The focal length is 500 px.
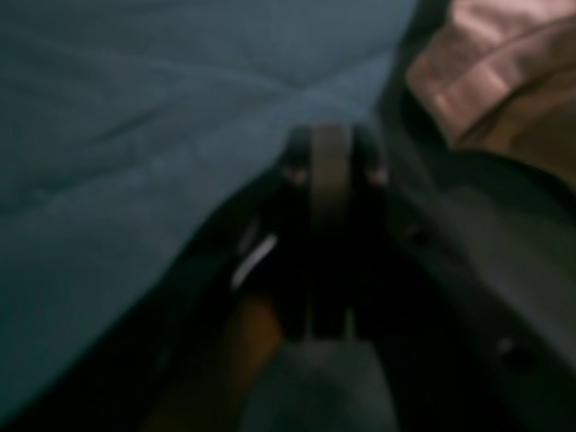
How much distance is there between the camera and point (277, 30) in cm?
21.1

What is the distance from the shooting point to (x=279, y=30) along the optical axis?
0.691 ft

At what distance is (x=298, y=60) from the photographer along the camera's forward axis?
209 millimetres

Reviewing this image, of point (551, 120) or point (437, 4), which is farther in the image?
point (437, 4)

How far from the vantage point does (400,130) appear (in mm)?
208

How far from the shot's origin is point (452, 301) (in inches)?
2.72

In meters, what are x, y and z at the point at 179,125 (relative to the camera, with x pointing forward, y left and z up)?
(0.201, 0.043, 0.036)

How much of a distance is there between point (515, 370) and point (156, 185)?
0.530ft

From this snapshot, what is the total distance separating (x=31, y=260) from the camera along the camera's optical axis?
0.621 feet

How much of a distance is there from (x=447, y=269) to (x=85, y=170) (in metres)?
0.159

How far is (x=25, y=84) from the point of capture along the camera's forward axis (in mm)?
199

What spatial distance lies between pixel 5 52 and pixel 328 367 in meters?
0.175

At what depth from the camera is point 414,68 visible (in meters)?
0.192

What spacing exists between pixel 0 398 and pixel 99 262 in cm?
5.6

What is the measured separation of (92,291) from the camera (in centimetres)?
18.9

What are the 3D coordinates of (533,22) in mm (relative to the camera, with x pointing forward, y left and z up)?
(169, -88, 70)

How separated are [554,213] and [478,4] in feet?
0.316

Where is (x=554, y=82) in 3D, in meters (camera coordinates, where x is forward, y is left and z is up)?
(0.169, -0.096, 0.048)

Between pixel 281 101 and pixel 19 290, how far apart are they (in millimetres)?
121
